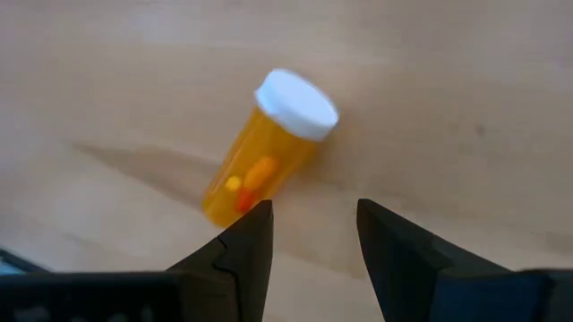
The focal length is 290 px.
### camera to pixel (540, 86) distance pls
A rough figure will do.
Somewhere near 8cm.

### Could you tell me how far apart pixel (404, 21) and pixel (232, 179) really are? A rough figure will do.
About 8cm apart.

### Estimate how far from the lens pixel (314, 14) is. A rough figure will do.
10cm.

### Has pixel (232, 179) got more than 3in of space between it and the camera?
yes

